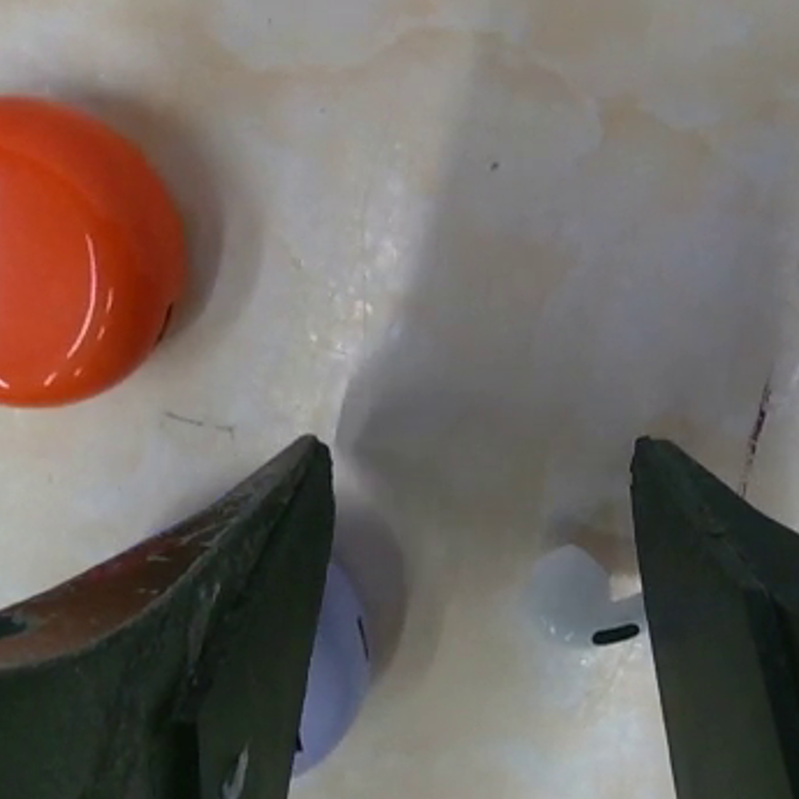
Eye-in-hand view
Lateral offset direction of the white earbud near column 570, row 603 relative to the TCP: left or right?
Answer:
Right
How far is the white earbud near column 570, row 603 from where the picture was taken?
Answer:
About 6.3 inches
